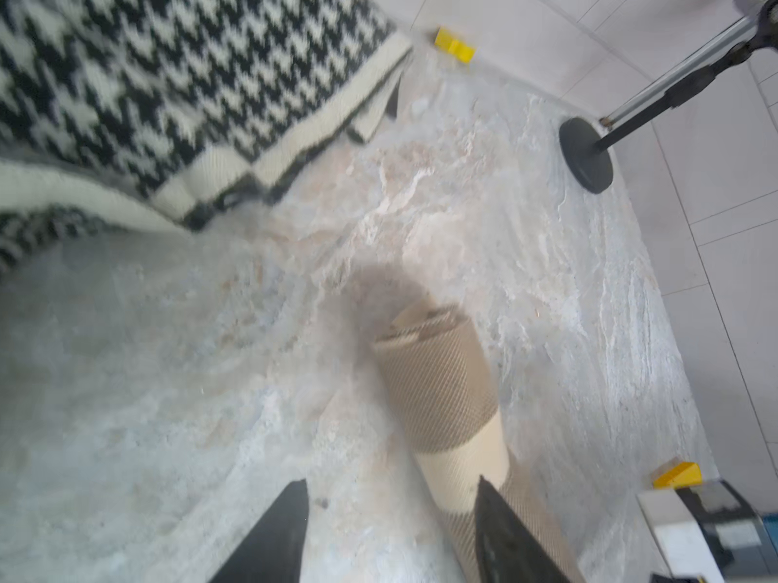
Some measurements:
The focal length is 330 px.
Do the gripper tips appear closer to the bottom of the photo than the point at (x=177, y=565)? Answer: No
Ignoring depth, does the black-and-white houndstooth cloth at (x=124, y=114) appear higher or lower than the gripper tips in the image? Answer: Higher
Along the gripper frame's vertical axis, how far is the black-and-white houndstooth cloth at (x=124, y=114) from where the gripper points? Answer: Up by 9.3 cm
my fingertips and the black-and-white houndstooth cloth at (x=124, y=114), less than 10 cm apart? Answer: No
